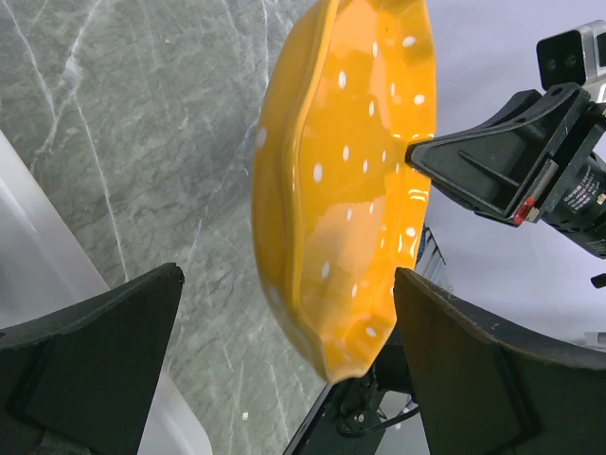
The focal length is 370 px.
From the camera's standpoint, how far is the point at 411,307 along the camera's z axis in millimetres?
124

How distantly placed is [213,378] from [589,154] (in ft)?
1.229

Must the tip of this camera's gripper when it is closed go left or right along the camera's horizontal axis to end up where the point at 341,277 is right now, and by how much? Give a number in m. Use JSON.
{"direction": "right", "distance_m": 0.027}

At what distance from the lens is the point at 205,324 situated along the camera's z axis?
36.7 cm

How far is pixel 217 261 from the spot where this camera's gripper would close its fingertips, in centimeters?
25.0

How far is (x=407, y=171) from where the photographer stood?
26.2 centimetres

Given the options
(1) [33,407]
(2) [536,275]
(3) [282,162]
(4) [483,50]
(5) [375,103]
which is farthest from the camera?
(2) [536,275]

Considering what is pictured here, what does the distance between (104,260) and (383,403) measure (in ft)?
1.394

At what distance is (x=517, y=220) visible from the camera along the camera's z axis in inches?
10.04

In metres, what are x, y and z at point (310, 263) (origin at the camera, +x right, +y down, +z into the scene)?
(0.004, 0.015, 0.163)

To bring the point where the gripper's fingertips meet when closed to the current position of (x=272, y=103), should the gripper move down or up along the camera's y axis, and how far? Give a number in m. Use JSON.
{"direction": "up", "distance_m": 0.057}

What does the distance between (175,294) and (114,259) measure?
20.4 cm

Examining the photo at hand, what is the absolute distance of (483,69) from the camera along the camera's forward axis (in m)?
0.516

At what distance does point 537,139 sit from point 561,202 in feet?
0.171

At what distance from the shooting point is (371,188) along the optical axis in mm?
220

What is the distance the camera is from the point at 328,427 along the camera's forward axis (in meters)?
0.462

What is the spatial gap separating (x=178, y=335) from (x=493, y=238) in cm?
56.2

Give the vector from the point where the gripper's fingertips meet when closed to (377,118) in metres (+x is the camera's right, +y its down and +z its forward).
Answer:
(0.050, -0.082, 0.065)

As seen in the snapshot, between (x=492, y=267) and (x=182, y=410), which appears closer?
(x=182, y=410)

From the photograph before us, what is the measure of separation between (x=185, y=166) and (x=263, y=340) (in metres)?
0.206

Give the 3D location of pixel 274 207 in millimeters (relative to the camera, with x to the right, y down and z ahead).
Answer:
(-9, -7, 115)

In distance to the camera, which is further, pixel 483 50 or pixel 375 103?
pixel 483 50

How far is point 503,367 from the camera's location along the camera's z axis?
0.222 ft

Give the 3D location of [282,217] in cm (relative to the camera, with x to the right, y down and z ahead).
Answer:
(-0.6, -0.4, 11.4)

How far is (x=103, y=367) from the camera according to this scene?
0.092 metres

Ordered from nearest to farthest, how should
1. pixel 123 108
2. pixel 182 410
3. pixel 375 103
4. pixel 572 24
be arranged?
pixel 182 410
pixel 375 103
pixel 123 108
pixel 572 24

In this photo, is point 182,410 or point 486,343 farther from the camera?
point 182,410
